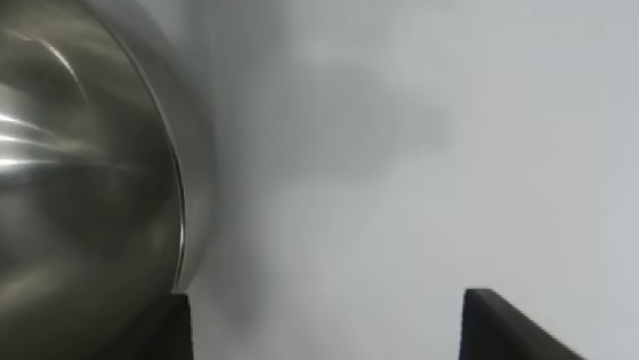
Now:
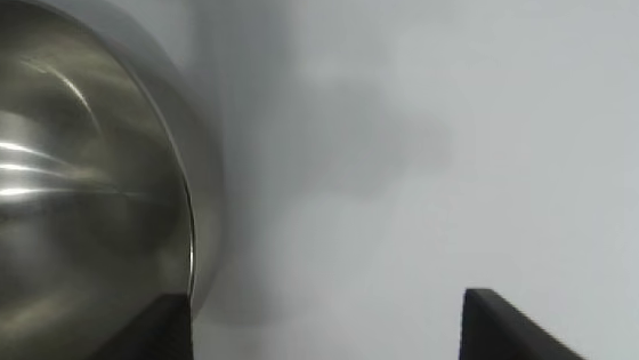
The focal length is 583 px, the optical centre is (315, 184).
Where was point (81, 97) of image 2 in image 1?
[68, 66]
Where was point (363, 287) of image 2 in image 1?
[355, 263]
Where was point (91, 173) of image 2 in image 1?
[80, 144]
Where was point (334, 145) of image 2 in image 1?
[328, 120]
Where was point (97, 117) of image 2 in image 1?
[85, 87]
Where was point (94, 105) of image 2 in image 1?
[81, 75]
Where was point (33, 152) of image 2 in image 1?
[20, 123]
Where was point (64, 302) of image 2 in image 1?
[53, 275]
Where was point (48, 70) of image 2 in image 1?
[33, 37]
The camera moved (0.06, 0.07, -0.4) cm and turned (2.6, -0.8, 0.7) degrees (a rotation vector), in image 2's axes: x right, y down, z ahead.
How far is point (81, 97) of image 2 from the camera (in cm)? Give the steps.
Same point in image 1: (68, 66)
Lens distortion: small
Without the rotation = (68, 66) rotated by (-2.6, 0.8, -0.7) degrees = (78, 97)
Shift in x = 78 - 81 = -3 px, too small to triangulate
Depth by eye ≈ 32.7 cm
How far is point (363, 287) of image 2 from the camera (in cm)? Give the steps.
Same point in image 1: (355, 263)
Lens distortion: small
Without the rotation = (355, 263) rotated by (-2.6, 0.8, -0.7) degrees = (365, 290)
Shift in y = 290 - 287 = 3 px, too small to triangulate
Depth by eye ≈ 29.0 cm
